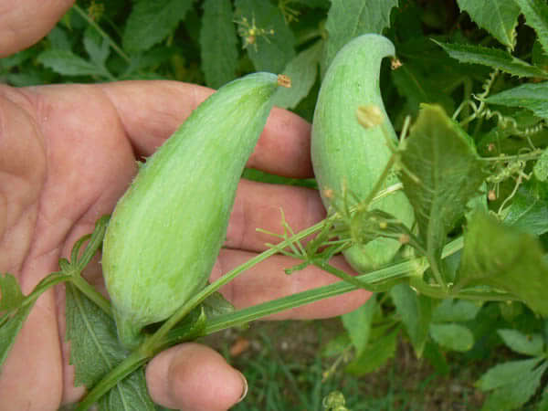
Question: The green fruit seen at <182, 207> vs the green leaf seen at <438, 175>: is the first one farther from the camera?
Answer: Yes

Question: Looking at this photo, what's the depth of pixel <508, 262>, in millimetres? Leave out the unit.
Answer: 252

Question: Give me the range from the camera to pixel <442, 25>. Give it in millimetres. Leave out the unit.
Answer: 457

